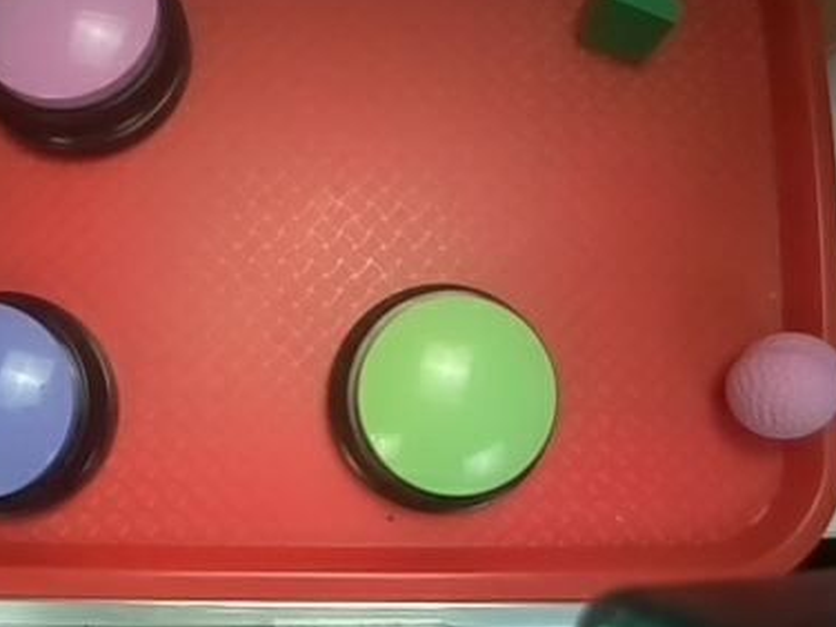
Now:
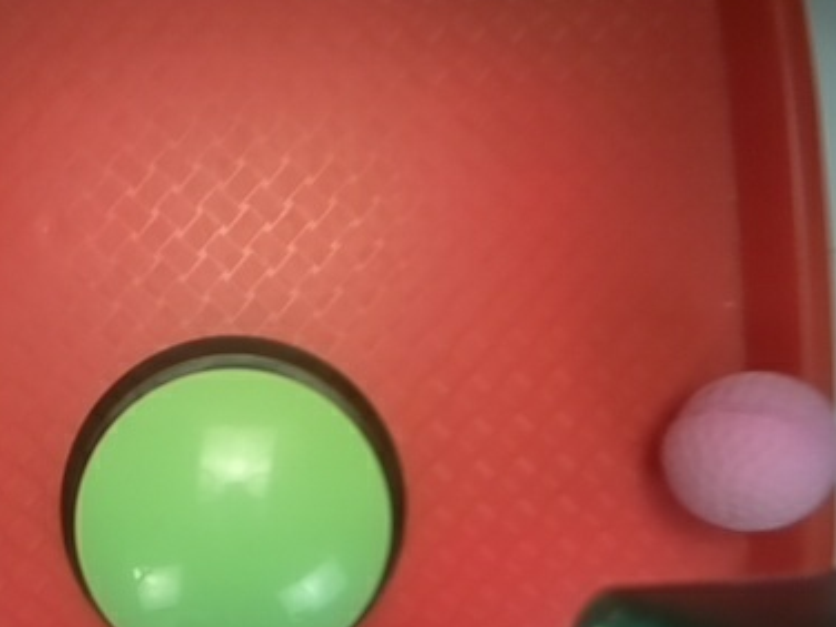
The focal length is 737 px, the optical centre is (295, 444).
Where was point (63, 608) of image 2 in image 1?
[316, 461]
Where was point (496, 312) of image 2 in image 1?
[617, 287]
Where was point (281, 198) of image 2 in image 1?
[481, 201]
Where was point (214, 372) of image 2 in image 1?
[449, 299]
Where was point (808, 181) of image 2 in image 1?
[828, 214]
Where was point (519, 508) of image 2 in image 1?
[627, 419]
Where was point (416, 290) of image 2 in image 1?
[565, 268]
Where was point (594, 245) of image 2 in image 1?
[683, 248]
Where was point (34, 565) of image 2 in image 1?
[299, 430]
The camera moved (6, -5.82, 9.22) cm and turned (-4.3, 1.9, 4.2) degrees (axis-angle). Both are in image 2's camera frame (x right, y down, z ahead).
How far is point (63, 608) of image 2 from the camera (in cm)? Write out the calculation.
Same point in image 1: (316, 461)
Lens distortion: small
Corrected for the turn = (316, 461) rotated by (4.3, -1.9, -4.2) degrees = (291, 405)
Parallax in x = 291 - 63 = 228 px
Pixels from centre = 291 - 295 = -4 px
Depth = (focal length * move right - pixels from centre * move ahead) / parallax = (737 * 6 - (-4) * 9.22) / 228 = (4422 - (-36.88)) / 228 = 4458.88 / 228 = 19.6 cm
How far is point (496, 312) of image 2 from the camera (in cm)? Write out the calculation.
Same point in image 1: (617, 287)
Lens distortion: small
Corrected for the turn = (617, 287) rotated by (4.3, -1.9, -4.2) degrees = (580, 208)
Parallax in y = 208 - 312 = -104 px
Pixels from centre = 208 - 444 = -236 px
Depth = (focal length * move down - pixels from centre * move ahead) / parallax = (737 * (-5.82) - (-236) * 9.22) / (-104) = (-4289.34 - (-2175.92)) / (-104) = -2113.42 / (-104) = 20.3 cm
